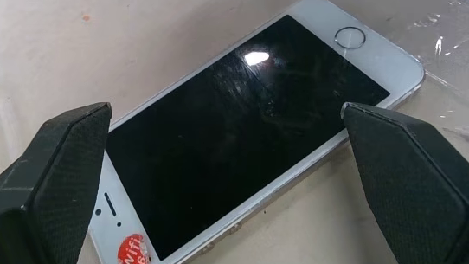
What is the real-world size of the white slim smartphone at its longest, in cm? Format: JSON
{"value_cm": 11.9}
